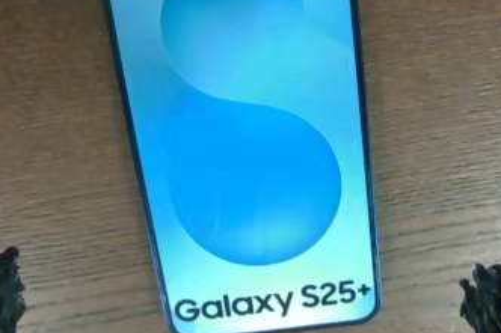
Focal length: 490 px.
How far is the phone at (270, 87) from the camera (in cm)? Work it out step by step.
Actual size ≈ 7.6 cm
Edges: (123, 104), (362, 78)
Apparent size = sqrt((362 - 123)^2 + (104 - 78)^2) = 240 px
Distance = focal length * actual size / apparent size = 490 * 7.6 / 240 = 15.5 cm
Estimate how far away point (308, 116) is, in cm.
15.8
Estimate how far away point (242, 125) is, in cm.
15.8
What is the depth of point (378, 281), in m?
0.171
